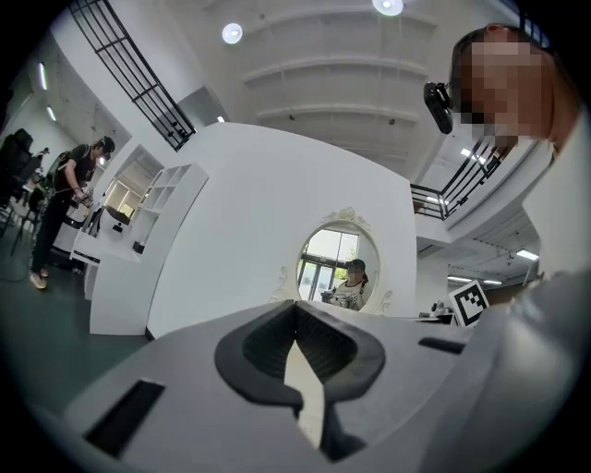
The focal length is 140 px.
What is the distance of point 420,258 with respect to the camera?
297.6cm

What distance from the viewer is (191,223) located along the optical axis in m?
1.188

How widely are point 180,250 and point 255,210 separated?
2.721ft

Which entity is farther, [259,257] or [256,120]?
[256,120]

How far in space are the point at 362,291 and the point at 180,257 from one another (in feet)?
4.772

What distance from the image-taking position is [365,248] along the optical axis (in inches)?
30.19

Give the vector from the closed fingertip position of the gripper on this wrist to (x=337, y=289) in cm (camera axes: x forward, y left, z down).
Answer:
(61.0, -23.3, 26.1)

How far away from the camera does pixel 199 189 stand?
1.349 metres

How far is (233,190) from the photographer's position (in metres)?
1.225

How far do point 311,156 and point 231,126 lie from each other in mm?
2084

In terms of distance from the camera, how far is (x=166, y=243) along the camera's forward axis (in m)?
1.081

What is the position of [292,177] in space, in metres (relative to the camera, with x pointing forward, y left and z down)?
(1.124, 0.016, -0.468)

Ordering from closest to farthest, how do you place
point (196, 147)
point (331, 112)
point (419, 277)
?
point (196, 147)
point (419, 277)
point (331, 112)

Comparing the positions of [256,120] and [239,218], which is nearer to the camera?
[239,218]

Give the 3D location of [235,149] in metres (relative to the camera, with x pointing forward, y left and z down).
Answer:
(1.599, 0.785, -1.118)

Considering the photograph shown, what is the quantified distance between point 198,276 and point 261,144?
1.560 meters

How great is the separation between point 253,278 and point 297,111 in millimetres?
5841

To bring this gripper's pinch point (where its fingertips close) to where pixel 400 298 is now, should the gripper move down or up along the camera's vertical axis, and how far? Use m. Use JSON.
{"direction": "down", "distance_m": 0.308}

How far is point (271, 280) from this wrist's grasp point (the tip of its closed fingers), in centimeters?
73.8

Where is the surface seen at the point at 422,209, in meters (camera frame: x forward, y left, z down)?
(2.659, -3.142, -0.586)

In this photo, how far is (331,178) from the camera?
40.72 inches

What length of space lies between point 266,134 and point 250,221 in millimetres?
1346

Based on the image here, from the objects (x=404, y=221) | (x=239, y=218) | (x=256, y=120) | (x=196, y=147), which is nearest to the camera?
(x=404, y=221)

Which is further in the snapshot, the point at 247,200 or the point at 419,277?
the point at 419,277

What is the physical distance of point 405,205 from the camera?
0.820m

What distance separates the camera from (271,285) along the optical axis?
0.785 m

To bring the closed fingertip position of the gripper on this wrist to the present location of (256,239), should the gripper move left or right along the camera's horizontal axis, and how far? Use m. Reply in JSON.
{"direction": "left", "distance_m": 0.271}
